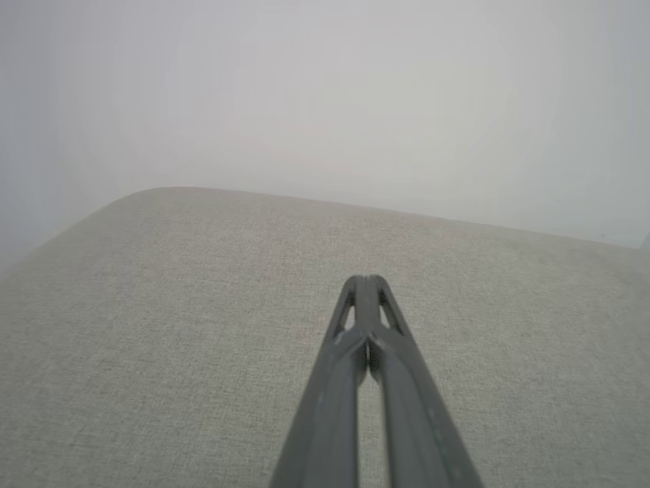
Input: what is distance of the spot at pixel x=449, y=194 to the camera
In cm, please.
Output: 67.0 cm
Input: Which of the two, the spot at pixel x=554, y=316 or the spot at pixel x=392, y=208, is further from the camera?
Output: the spot at pixel x=392, y=208
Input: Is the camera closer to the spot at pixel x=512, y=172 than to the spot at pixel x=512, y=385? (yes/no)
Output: no
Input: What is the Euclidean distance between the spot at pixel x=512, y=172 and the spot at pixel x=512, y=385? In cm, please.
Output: 52.1 cm
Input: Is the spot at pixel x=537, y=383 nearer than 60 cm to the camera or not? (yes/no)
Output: yes
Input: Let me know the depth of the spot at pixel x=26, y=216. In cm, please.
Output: 79.6 cm
